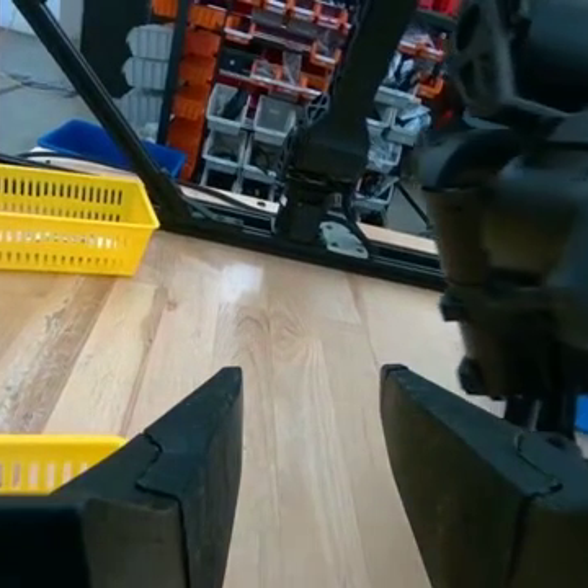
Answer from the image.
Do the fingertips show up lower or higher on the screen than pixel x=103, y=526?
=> In the photo, the fingertips appear higher than pixel x=103, y=526.
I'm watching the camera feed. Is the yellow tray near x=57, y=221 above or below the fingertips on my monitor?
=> The yellow tray near x=57, y=221 appears above the fingertips in the photo.
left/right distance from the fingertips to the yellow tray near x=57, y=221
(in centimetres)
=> Something like 17.4 centimetres left.
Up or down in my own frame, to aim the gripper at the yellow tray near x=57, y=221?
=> Move the gripper down.
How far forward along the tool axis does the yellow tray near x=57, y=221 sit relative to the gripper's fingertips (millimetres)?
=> Roughly 322 millimetres ahead of the tips.
